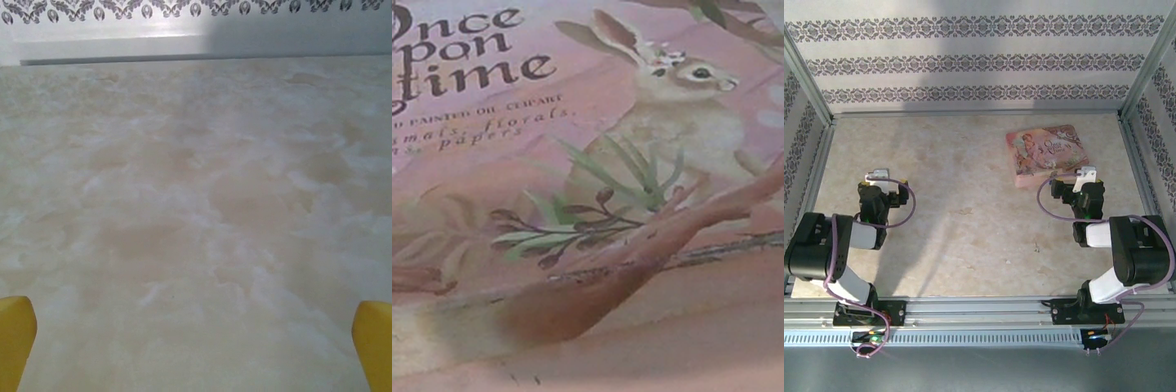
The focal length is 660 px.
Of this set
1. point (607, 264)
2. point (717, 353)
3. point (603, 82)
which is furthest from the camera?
point (603, 82)

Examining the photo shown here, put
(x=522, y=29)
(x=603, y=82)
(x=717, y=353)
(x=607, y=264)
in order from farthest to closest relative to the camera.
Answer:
(x=522, y=29), (x=603, y=82), (x=717, y=353), (x=607, y=264)

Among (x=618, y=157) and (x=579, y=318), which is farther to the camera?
(x=618, y=157)

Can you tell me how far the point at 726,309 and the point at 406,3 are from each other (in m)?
0.133

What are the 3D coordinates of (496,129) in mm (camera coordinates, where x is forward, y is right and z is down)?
(150, -20, -15)

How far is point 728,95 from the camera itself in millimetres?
154

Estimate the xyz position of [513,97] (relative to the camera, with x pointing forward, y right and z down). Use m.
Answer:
(0.159, -0.018, -0.023)

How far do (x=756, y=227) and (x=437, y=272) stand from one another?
0.058 meters

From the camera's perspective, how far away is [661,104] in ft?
0.501

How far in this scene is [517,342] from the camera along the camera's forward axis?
119 millimetres

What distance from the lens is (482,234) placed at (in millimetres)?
124

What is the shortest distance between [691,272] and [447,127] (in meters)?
0.067

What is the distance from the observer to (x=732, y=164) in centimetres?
13.5

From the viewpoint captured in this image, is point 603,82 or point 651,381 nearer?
point 651,381

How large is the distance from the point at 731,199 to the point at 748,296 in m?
0.019

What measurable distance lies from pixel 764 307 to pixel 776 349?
0.019 metres

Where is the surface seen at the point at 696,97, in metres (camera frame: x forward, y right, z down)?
(0.154, 0.025, -0.023)

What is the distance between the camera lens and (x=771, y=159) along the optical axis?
13.5 cm

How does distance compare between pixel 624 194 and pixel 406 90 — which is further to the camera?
pixel 406 90

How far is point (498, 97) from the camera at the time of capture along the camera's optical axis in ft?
0.525

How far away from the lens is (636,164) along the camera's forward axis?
137mm

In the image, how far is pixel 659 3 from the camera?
19.0cm

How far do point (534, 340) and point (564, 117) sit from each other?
55mm
